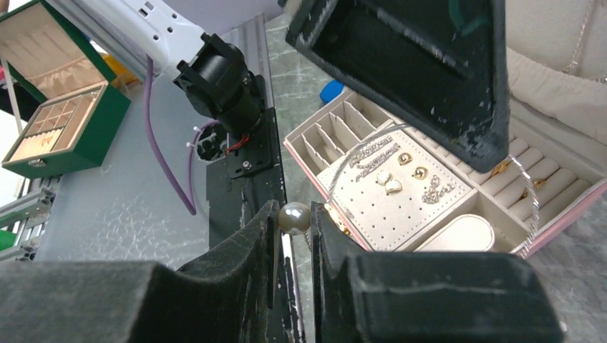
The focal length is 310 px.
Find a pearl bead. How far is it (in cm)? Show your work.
Pixel: (293, 219)
Edges: (294, 201), (294, 235)
Size in the image = 235 - 201 = 34 px
Physical size ≈ 1.5 cm
Distance from the camera = focal length · physical size / size in the image = 310 · 1.5 / 34 = 13.7 cm
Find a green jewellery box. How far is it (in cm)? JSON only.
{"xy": [65, 136], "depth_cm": 60.3}
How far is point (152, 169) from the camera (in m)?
0.545
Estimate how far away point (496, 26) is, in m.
0.091
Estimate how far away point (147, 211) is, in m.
0.499
